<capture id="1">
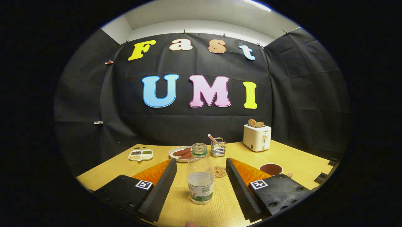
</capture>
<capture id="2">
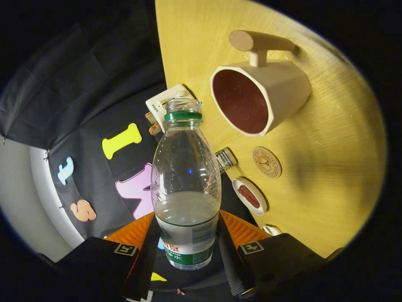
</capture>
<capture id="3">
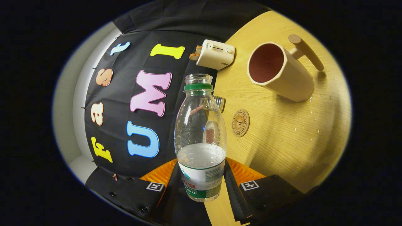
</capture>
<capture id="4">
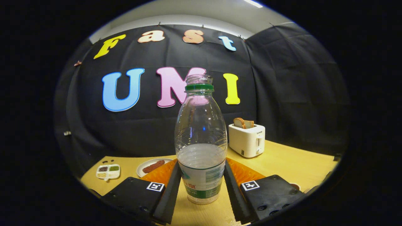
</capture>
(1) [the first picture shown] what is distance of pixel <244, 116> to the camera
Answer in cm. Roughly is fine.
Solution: It's 87cm away.
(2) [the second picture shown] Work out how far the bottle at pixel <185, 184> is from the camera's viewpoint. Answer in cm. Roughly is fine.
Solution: It's about 10cm away.
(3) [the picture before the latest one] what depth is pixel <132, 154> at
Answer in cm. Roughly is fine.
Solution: Somewhere near 66cm.
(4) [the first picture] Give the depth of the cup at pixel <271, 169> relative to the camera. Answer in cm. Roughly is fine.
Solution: I'd estimate 22cm.
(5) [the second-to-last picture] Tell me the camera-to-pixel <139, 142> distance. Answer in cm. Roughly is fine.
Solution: 66cm from the camera.
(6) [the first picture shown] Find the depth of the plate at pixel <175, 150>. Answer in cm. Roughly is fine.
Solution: It's roughly 59cm from the lens.
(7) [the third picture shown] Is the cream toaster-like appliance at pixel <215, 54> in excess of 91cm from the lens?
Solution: no
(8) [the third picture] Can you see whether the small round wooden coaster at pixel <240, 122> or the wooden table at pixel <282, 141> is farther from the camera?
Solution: Looks like the small round wooden coaster.
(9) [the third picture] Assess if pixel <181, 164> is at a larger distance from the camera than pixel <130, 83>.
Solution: no
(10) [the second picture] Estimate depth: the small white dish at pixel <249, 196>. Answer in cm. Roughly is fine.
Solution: 45cm.
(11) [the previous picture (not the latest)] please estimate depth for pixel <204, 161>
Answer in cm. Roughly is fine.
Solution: Roughly 10cm from the viewpoint.
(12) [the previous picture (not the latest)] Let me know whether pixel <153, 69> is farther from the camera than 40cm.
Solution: yes
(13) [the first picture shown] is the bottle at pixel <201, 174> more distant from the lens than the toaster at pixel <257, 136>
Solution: no
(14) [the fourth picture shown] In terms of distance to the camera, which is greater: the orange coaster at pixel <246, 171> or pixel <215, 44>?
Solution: Pixel <215, 44> is more distant.
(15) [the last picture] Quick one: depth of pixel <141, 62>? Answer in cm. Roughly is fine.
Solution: Roughly 49cm.
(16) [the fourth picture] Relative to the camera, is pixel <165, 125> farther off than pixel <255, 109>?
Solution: no
